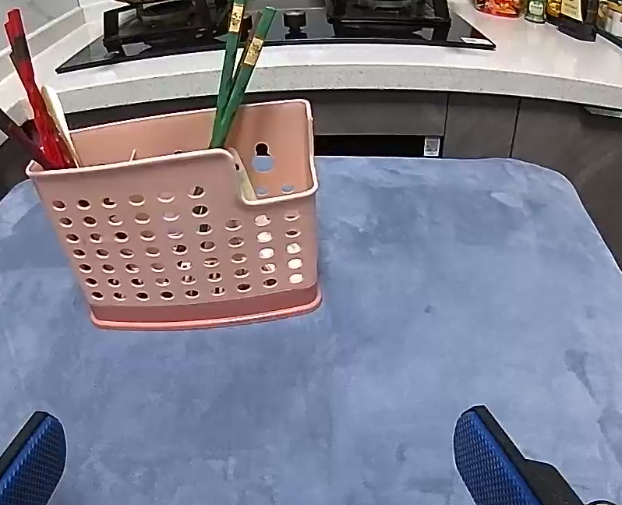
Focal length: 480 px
In the real scene, the point at [295, 182] and the point at [576, 432] are separated by 26.7 cm, point to point.
In the real scene, the point at [305, 441] and the point at [108, 344] are separated by 17.3 cm, point to point.
In the real scene, the point at [561, 227] and the point at [544, 38] are separated by 60.9 cm, point to point.
